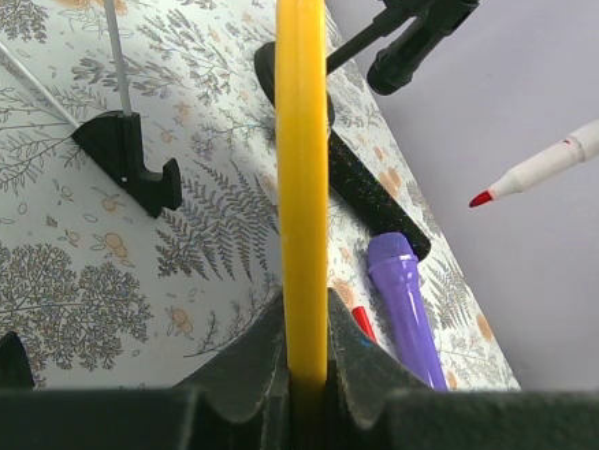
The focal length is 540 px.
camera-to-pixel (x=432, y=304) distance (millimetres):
624
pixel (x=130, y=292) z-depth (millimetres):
308
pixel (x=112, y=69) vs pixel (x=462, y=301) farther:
pixel (x=462, y=301)
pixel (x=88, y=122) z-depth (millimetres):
319
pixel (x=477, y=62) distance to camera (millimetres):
761
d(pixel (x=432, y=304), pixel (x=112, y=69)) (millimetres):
427
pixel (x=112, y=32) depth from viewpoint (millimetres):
290
